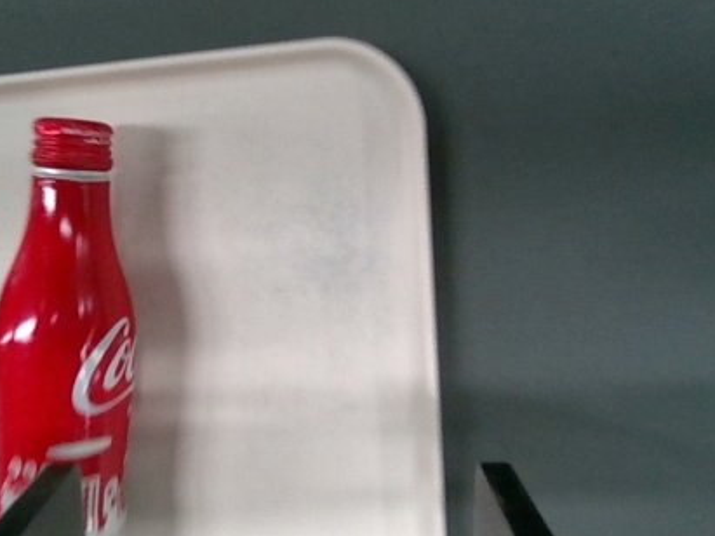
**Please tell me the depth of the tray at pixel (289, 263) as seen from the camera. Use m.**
0.281

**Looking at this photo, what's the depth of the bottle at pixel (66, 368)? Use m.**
0.245

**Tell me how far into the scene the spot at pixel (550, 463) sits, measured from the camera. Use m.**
0.278

